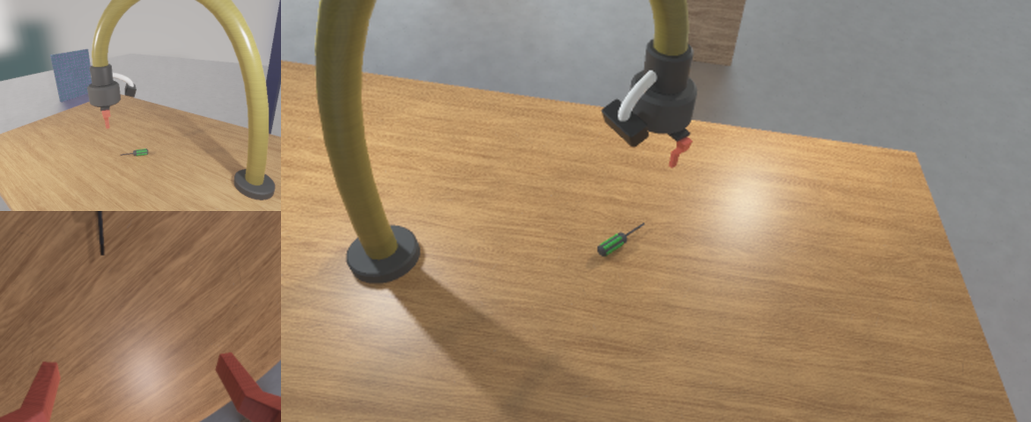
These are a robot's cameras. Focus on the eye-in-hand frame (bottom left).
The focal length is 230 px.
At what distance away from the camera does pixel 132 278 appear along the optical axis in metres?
0.217

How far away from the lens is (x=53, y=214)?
0.179 metres

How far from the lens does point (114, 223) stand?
19.1 centimetres

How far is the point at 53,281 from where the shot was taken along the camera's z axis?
0.681 feet

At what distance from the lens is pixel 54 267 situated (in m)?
0.201

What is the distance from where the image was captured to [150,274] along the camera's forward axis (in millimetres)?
217

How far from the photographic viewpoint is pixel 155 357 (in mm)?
266

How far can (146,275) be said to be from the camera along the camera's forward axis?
0.218 meters

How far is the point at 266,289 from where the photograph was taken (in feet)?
0.807
